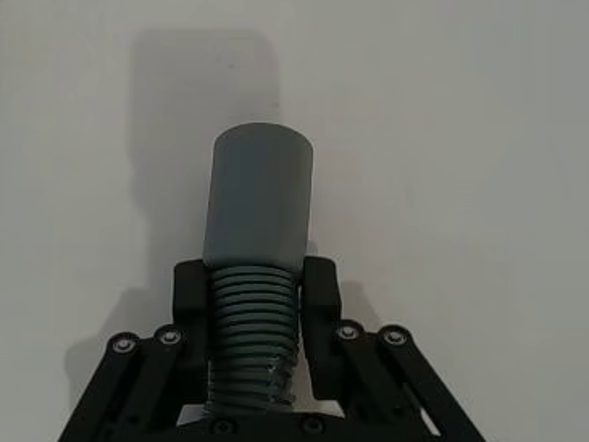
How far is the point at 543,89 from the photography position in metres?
0.179

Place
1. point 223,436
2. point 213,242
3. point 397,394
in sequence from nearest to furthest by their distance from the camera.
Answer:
point 223,436 → point 397,394 → point 213,242

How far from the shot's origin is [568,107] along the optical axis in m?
0.178

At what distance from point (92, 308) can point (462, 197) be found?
98 millimetres

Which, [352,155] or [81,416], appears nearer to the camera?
[81,416]

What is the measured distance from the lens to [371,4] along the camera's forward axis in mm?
184

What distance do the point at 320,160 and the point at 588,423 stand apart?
8.8 centimetres

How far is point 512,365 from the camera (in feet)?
0.513

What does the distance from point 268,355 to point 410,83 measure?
0.083m

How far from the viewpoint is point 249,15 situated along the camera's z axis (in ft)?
0.595

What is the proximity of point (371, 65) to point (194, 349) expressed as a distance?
0.091 m

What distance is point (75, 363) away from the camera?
0.150m

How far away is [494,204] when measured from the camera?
16.8 cm

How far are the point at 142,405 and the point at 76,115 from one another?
0.271 ft

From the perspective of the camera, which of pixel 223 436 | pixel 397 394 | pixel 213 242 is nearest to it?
pixel 223 436

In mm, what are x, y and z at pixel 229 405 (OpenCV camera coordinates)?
(-16, 44, 153)

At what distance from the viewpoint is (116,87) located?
0.172m

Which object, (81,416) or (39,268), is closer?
(81,416)

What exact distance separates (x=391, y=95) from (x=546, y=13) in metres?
0.053

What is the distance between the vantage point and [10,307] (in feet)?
0.503

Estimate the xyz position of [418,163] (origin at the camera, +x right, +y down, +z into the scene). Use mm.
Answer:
(32, -15, 171)

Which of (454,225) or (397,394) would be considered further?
(454,225)

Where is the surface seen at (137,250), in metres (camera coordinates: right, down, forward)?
(-0.040, 0.008, 0.159)
